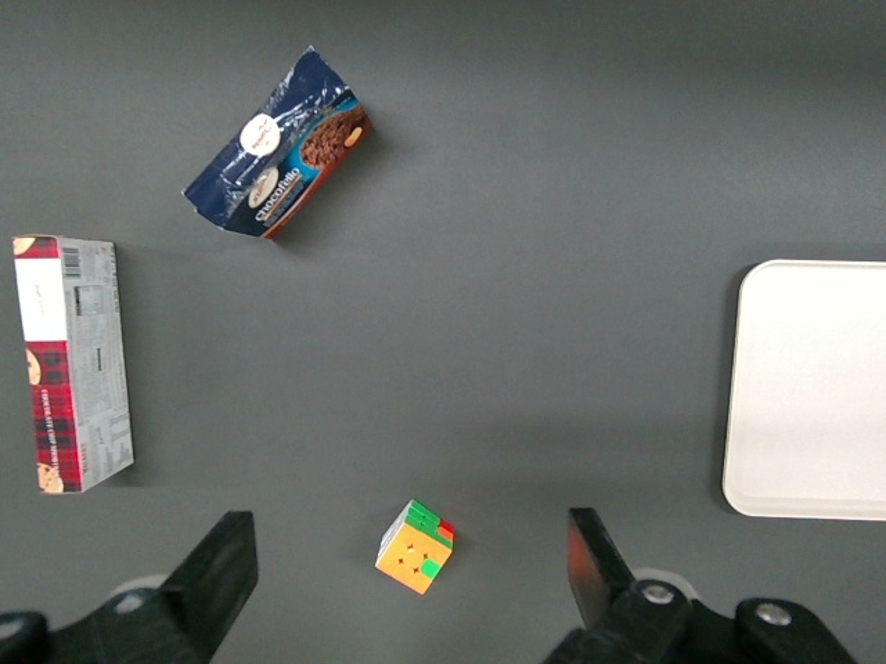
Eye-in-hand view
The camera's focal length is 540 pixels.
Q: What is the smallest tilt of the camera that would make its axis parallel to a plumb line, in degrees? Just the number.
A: 6
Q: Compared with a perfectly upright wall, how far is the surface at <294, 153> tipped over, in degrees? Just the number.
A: 7
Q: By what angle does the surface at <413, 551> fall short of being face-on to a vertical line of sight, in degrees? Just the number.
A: 17
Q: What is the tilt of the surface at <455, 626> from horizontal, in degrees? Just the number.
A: 0
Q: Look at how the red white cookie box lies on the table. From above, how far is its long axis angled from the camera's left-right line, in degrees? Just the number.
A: 89
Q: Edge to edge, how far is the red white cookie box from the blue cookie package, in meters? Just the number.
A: 0.125
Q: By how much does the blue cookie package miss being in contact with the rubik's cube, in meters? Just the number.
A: 0.293
